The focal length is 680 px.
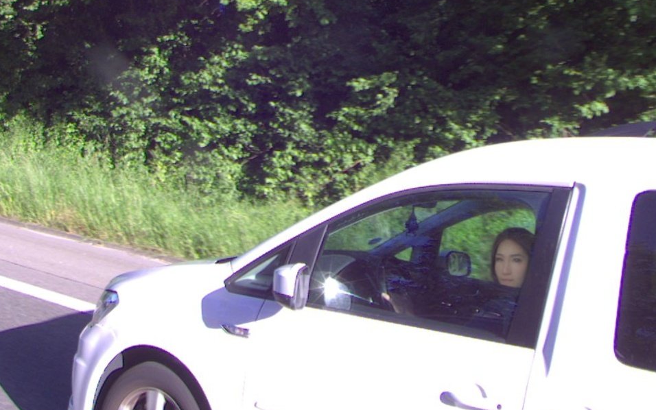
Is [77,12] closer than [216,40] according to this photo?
No

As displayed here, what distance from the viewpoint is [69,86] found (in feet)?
52.5

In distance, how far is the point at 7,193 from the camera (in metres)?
11.5

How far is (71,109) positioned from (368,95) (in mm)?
7822

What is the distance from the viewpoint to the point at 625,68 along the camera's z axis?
10327 millimetres

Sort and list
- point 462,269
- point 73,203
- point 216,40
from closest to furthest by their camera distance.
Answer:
1. point 462,269
2. point 73,203
3. point 216,40

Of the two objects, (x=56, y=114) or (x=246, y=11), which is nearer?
(x=246, y=11)

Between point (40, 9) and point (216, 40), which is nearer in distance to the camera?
point (216, 40)

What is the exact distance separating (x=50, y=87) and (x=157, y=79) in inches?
122

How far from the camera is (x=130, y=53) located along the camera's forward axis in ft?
50.1

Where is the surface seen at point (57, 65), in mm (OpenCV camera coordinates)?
(-6779, -3366, 16337)

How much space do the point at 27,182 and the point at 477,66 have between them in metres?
8.07

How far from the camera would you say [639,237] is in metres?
2.22

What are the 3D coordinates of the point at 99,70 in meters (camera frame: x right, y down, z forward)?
(-5.41, -3.04, 15.50)

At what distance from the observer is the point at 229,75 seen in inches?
526

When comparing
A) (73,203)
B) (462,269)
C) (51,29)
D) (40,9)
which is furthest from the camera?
(51,29)

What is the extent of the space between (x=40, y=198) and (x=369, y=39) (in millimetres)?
6808

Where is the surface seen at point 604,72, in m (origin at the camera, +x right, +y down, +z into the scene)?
(3.98, -1.86, 10.04)

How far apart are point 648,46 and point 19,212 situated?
34.0ft

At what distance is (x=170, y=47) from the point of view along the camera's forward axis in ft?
47.5

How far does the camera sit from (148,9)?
1582cm

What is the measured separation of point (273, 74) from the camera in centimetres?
1259

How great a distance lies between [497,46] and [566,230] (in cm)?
933
